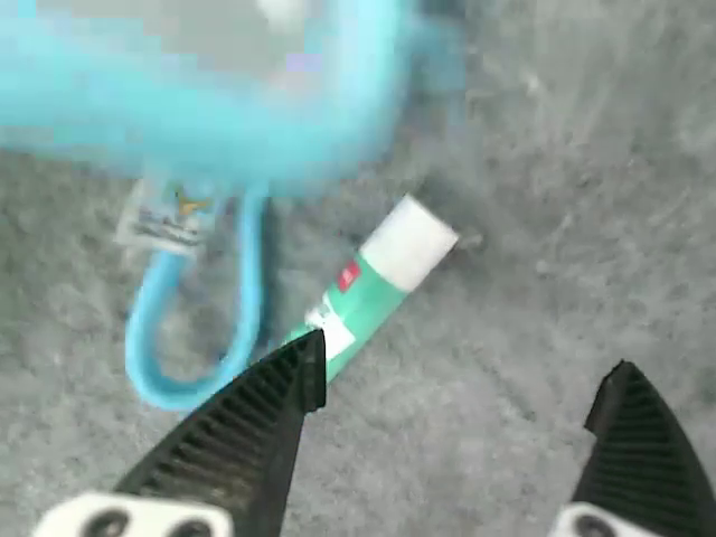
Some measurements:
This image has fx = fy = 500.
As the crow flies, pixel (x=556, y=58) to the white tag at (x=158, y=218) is 0.13 m.
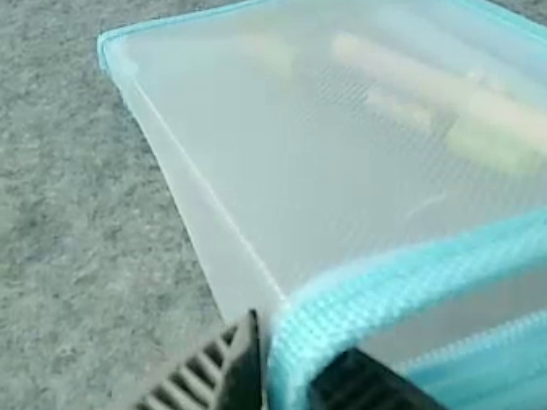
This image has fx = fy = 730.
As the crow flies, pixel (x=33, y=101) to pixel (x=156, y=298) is 0.11 m.
